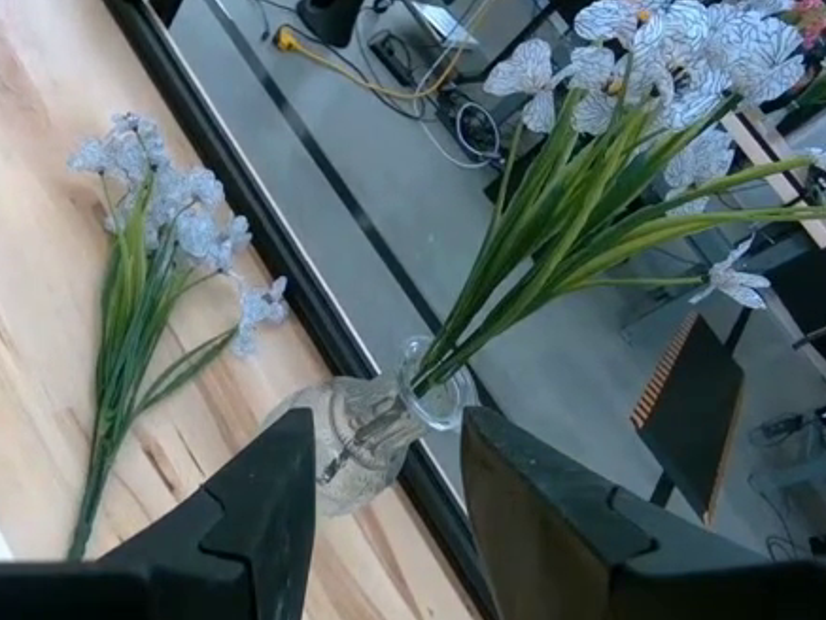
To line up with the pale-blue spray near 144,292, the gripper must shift left.
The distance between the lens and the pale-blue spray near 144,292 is 34.9 cm.
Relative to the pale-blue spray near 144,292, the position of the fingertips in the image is lower.
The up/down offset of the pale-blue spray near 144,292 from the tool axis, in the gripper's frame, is 4.5 cm down.
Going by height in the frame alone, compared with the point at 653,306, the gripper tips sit lower.
